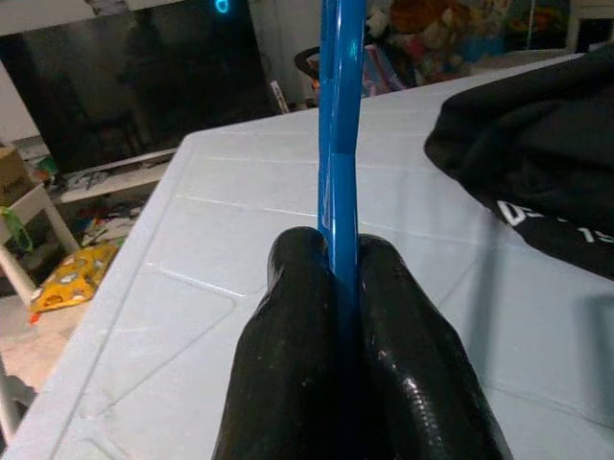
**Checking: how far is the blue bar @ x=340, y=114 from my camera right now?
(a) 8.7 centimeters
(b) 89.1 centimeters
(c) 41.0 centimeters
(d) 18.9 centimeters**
a

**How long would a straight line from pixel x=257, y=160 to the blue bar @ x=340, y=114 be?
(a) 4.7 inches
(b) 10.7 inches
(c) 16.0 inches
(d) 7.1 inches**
c

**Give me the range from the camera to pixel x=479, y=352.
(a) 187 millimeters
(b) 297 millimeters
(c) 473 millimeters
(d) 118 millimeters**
a

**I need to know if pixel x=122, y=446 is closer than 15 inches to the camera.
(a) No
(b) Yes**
b

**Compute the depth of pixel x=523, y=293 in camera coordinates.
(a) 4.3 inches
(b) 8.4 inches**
b

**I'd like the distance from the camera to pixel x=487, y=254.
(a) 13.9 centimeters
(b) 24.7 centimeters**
b

